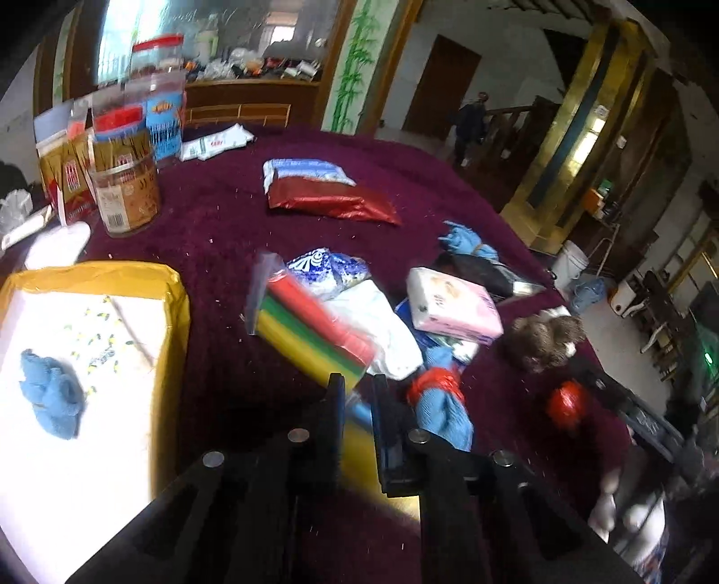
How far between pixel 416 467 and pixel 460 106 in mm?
5297

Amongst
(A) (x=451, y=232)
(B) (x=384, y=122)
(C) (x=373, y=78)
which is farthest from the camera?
(B) (x=384, y=122)

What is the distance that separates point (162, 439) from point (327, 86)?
1.22m

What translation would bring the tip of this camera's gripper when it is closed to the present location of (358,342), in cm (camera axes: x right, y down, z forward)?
(0.3, -1.5, 3.5)

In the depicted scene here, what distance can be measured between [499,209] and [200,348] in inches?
105.55

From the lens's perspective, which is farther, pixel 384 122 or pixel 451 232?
pixel 384 122

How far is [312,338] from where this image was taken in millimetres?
167

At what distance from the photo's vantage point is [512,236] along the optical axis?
1.425 feet

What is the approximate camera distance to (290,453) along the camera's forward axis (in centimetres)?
6.8

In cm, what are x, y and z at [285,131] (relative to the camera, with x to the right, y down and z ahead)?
(-14.7, -38.2, 48.6)

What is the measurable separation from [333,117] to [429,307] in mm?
1274

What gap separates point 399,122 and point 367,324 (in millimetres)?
4800

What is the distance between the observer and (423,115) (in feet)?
12.11

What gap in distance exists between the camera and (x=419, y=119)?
3.75 metres

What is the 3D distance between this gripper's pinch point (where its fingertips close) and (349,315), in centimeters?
7.3

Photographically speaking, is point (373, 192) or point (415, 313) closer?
point (415, 313)

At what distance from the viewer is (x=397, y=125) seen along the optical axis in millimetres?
3799

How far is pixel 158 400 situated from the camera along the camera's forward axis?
0.11 m

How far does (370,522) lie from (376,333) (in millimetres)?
126

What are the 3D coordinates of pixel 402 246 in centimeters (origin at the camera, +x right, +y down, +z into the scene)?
(5.7, -7.5, 31.7)

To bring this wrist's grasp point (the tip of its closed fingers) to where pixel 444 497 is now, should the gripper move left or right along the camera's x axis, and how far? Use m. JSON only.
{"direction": "right", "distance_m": 0.021}

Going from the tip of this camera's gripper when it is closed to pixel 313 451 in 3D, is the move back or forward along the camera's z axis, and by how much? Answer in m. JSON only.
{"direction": "back", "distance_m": 0.057}

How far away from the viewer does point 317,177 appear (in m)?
0.35

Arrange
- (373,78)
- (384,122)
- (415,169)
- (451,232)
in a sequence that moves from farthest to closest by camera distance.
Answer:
(384,122) → (373,78) → (415,169) → (451,232)

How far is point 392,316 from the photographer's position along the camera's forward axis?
0.634 ft

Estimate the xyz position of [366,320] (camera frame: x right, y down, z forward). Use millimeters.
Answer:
(8, 7, 192)

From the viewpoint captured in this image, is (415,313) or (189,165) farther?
(189,165)
